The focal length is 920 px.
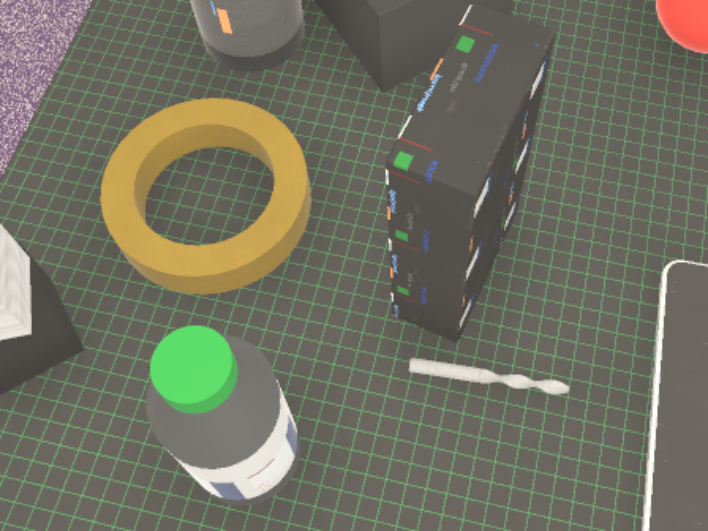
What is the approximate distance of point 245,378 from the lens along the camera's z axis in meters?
0.370

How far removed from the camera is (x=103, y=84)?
569mm

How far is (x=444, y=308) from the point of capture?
45.3 centimetres

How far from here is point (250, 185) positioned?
0.534m

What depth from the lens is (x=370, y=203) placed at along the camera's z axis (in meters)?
0.525

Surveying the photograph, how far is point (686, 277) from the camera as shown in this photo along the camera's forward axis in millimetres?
487

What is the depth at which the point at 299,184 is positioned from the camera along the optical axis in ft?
1.658

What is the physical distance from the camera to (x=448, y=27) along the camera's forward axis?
1.752 feet

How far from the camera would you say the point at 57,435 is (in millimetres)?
480
